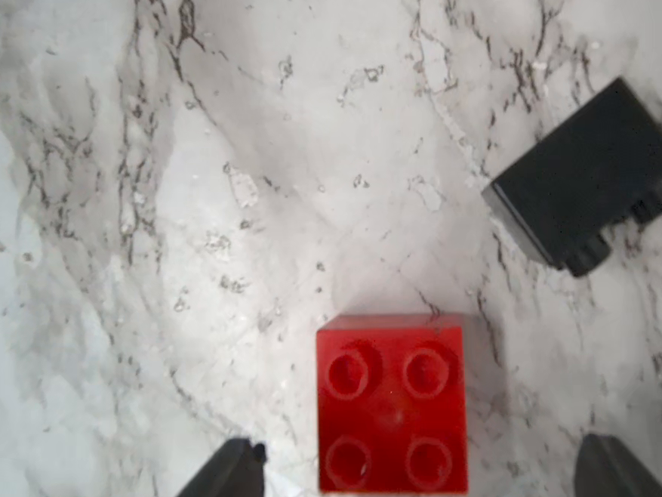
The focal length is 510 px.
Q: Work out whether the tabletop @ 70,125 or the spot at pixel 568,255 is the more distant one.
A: The tabletop @ 70,125
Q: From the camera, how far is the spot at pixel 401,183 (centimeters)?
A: 12.8 cm
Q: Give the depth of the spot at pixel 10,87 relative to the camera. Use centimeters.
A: 15.5 cm
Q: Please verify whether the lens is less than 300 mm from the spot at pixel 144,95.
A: Yes
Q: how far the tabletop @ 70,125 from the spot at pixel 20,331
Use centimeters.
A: 5.4 cm
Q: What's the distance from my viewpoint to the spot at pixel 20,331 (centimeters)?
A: 15.5 cm
